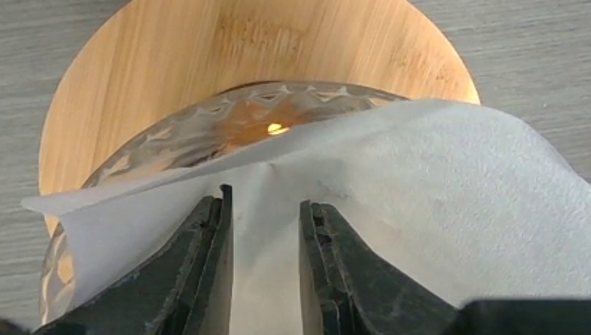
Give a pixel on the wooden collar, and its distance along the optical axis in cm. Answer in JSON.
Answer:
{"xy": [247, 33], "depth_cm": 14.9}

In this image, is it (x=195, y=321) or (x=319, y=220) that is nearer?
(x=195, y=321)

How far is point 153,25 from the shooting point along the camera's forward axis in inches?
5.74

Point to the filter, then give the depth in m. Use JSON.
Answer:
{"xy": [456, 199], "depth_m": 0.129}

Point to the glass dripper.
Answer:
(152,153)

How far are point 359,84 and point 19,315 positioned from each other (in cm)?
26.6

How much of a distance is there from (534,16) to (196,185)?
0.770ft

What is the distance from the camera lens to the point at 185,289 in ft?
0.292

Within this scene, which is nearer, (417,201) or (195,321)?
(195,321)

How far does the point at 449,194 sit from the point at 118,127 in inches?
3.22

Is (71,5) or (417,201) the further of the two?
(71,5)

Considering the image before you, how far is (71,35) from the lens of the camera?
0.923 feet

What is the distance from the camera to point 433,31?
155 mm

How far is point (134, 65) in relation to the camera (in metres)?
0.149

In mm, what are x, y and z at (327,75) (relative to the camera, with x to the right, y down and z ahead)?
(8, -23, 156)

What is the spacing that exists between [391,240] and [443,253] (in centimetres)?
1.1

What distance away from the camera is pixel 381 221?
0.134m

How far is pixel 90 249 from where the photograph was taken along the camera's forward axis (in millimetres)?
114

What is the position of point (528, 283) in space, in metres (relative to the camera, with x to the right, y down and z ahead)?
(0.046, 0.023, 0.126)

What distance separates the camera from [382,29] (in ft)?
0.501
